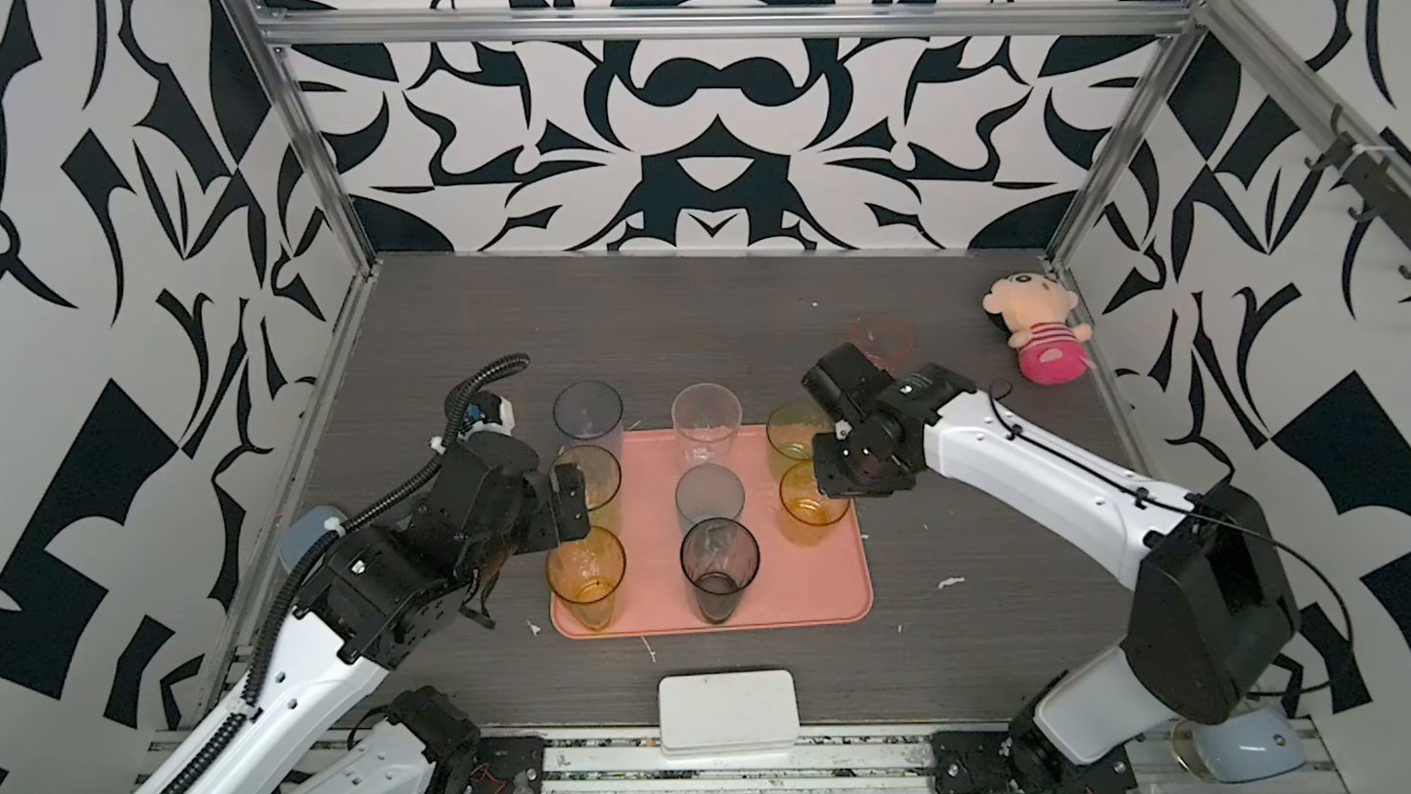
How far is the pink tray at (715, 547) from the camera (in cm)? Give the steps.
Edges: (715, 455), (715, 639)
True size ≈ 20.9 cm
Apparent size = 639 - 455 = 184 px
Focal length ≈ 730 px
Distance = focal length * true size / apparent size = 730 * 20.9 / 184 = 82.9 cm
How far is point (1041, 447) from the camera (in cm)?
53.8
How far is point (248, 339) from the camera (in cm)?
96.9
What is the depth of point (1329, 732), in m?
0.773
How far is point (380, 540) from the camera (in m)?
0.503
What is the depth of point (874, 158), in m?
1.158
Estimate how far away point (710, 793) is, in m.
0.746
